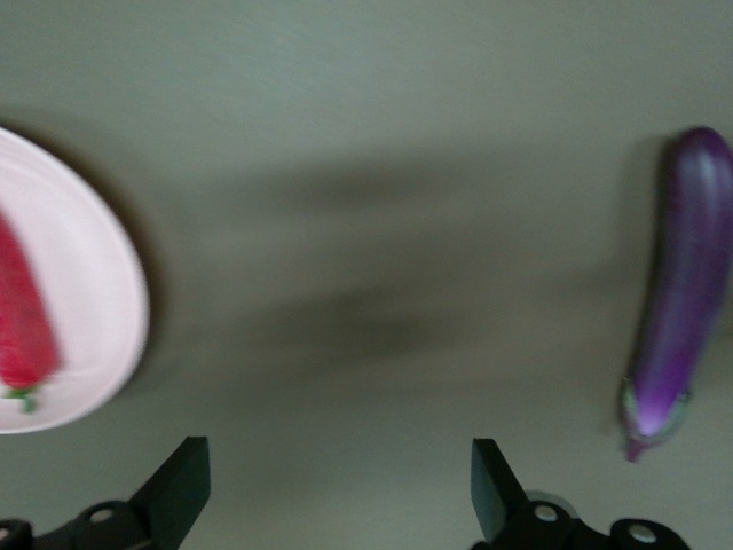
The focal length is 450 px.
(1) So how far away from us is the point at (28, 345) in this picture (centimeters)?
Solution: approx. 27.6 centimeters
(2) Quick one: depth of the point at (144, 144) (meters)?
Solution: approx. 0.260 meters
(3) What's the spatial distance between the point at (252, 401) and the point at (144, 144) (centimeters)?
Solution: approx. 18.6 centimeters
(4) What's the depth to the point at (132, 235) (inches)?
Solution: approx. 10.9 inches
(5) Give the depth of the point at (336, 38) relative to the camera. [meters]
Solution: approx. 0.250 meters
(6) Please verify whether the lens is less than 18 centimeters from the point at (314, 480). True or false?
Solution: false
